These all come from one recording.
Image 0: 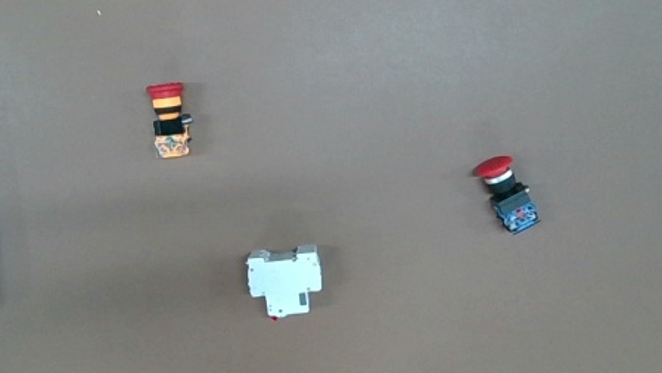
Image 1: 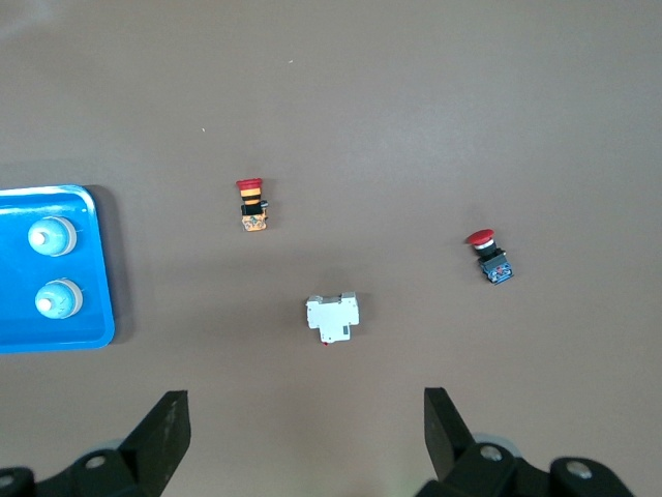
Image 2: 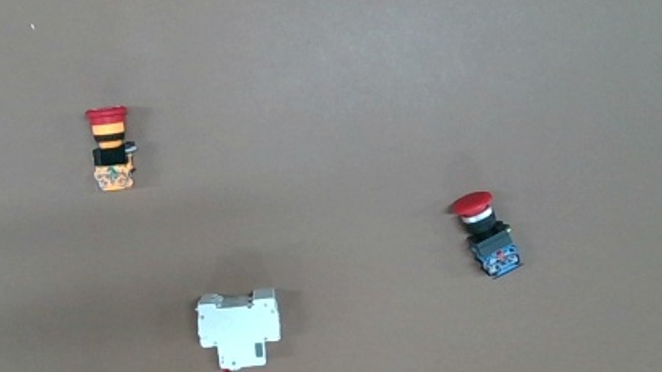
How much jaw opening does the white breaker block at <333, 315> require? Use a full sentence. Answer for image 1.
A grasp on the white breaker block at <333, 315> requires a jaw opening of about 7.9 centimetres.
